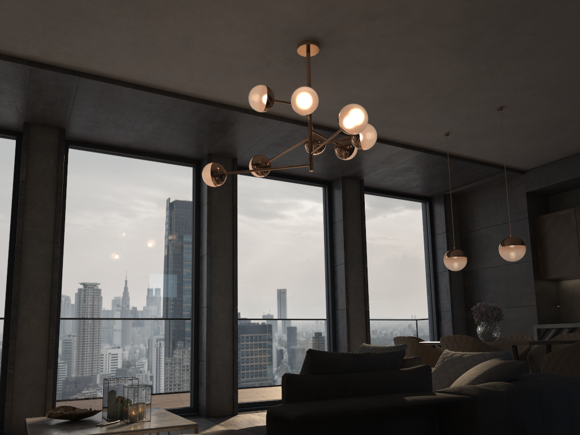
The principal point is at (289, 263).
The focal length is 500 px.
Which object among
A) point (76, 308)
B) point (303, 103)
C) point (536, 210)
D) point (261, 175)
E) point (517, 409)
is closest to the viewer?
point (517, 409)

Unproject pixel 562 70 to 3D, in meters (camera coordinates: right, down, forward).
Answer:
(2.33, -1.65, 4.28)

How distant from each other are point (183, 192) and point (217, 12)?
2807mm

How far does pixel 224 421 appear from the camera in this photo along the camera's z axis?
5.15 metres

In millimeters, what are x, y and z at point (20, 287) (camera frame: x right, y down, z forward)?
(-2570, 230, 4773)

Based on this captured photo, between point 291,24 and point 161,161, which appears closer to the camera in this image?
point 291,24

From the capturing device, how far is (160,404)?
5513 millimetres

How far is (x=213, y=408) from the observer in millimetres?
5523

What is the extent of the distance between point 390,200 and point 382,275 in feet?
3.89

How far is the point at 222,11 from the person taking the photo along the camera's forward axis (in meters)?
3.43

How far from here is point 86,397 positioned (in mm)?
5164

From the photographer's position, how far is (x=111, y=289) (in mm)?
5432

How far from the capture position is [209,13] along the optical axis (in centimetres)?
345

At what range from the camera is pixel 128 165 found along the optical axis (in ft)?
18.8

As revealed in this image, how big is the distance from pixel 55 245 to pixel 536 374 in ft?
14.3

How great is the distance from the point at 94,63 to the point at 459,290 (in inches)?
231

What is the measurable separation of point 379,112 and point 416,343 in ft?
7.55

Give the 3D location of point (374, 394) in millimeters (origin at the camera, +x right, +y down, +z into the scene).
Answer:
(359, 559, 2133)

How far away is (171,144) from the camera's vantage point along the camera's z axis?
561cm

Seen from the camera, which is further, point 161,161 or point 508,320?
point 508,320

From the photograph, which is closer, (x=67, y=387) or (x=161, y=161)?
(x=67, y=387)

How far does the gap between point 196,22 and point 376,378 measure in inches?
110

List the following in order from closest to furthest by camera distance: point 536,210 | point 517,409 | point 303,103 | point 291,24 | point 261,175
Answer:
point 517,409 → point 303,103 → point 291,24 → point 261,175 → point 536,210
